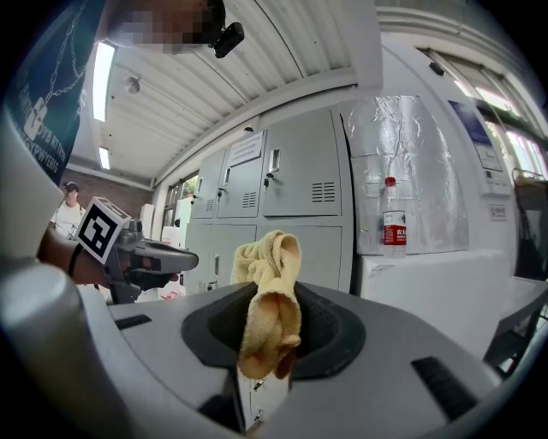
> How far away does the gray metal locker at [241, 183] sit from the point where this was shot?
about 22.3 in
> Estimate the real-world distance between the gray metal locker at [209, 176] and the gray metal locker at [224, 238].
about 17.1 in
